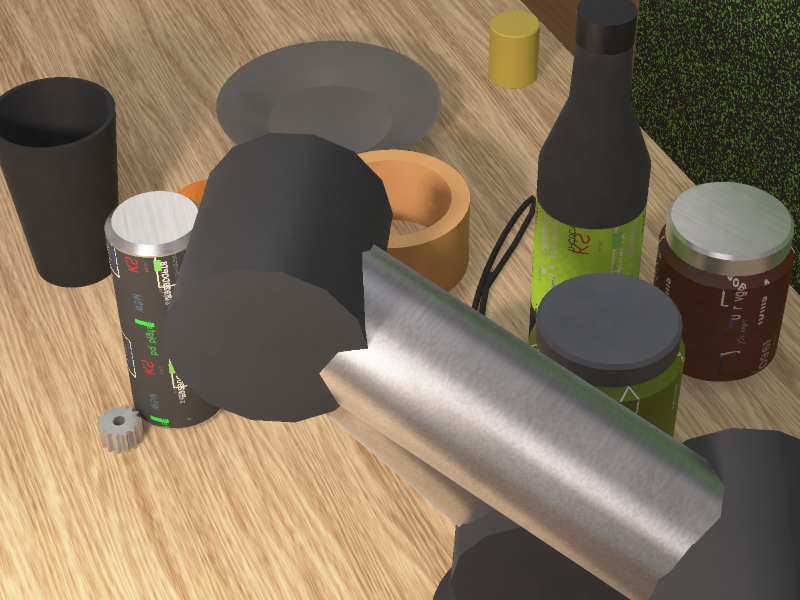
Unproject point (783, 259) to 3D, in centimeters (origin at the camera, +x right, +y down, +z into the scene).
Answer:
(21.0, -2.2, 88.8)

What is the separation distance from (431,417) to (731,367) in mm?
363

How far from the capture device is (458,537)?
0.70 meters

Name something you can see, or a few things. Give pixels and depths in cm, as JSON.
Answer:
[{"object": "cylinder", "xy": [513, 49], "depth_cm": 114.1}, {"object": "can", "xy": [144, 300], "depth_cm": 84.4}]

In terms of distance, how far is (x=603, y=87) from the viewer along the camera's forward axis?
0.82 metres

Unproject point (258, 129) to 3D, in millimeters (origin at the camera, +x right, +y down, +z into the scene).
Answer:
(-97, -117, 1117)

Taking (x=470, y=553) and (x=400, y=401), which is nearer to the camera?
(x=400, y=401)

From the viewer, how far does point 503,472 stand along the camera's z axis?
0.60 m

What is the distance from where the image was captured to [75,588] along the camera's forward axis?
0.83 m

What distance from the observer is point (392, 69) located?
115.8cm

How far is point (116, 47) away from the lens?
3.974 ft

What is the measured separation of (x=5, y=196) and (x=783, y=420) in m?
0.52

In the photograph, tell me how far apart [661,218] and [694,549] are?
0.49 m

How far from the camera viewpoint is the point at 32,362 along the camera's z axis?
955 mm

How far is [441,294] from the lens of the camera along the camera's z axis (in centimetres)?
62.5

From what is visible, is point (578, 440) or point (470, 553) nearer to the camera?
point (578, 440)

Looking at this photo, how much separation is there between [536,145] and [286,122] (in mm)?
174

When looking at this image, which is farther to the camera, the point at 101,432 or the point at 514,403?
the point at 101,432
